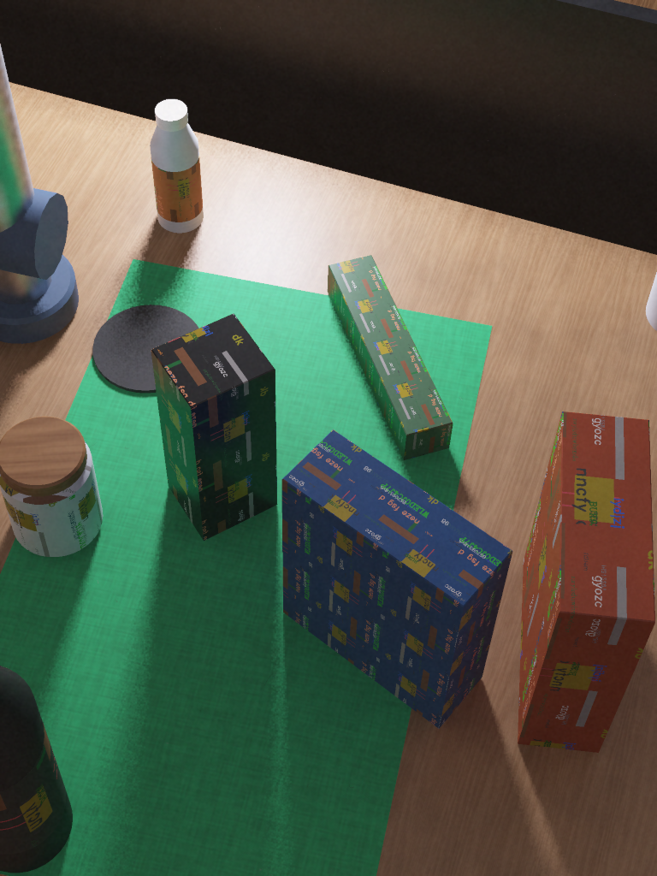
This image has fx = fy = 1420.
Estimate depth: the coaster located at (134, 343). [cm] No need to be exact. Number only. 132
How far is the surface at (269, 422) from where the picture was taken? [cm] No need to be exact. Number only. 112
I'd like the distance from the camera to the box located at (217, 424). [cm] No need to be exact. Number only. 109
